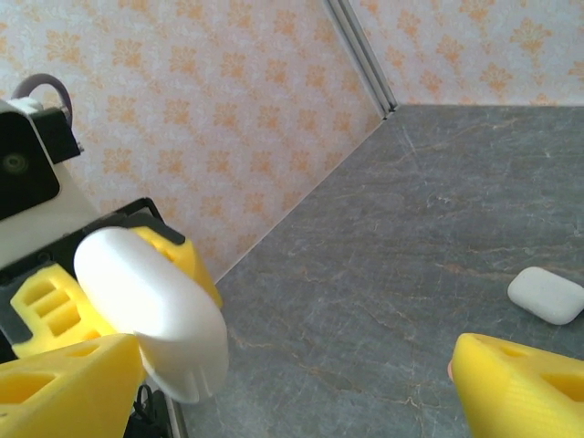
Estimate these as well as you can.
From the fingertips, the distance to the small white rounded case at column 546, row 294 comes to 0.334 m.
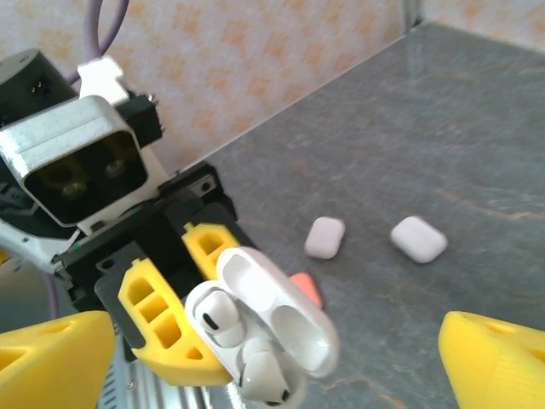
From the fingertips, the distance to the open case at column 281, row 328 comes to 0.034 m.
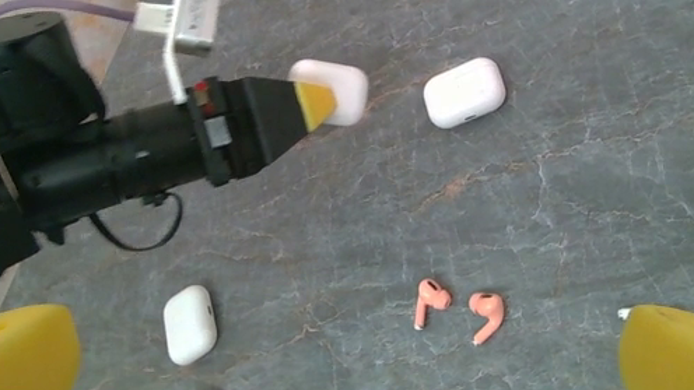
From the fingertips, the distance to the white charging cases at column 463, row 92 comes to 0.324 m.
